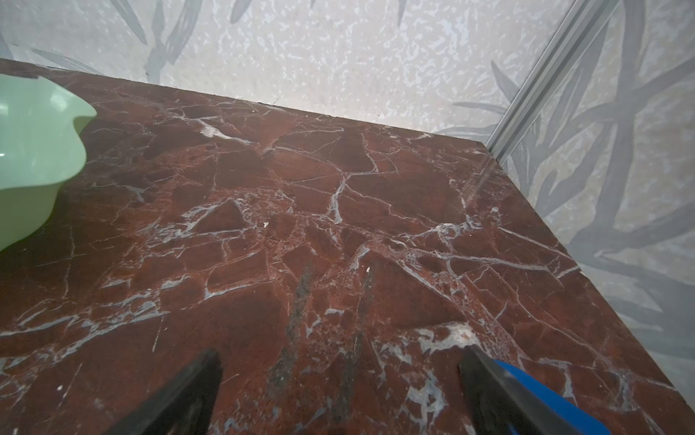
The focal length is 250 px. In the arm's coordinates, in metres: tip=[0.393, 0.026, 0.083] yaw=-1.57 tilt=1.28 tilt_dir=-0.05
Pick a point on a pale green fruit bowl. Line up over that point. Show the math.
Pale green fruit bowl: at (51, 120)
Spot straight below the gripper: (315, 407)
Error right in the picture ≈ -0.228 m
Error up in the picture ≈ 0.163 m
Picture right, in the arm's axes = (cos(yaw), sin(yaw)) = (cos(-1.57), sin(-1.57)) = (0.001, -1.000)
Picture up, in the arm's axes = (-sin(yaw), cos(yaw)) = (1.000, 0.001)
Move = error right × picture right + error up × picture up = -0.228 × (0.001, -1.000) + 0.163 × (1.000, 0.001) = (0.163, 0.228) m
New position = tip + move = (0.393, 0.026) + (0.163, 0.228) = (0.556, 0.254) m
Distance to move = √(0.163² + 0.228²) = 0.280 m
Lined up to begin with (within 0.02 m)? 0.280 ≥ 0.02, so no
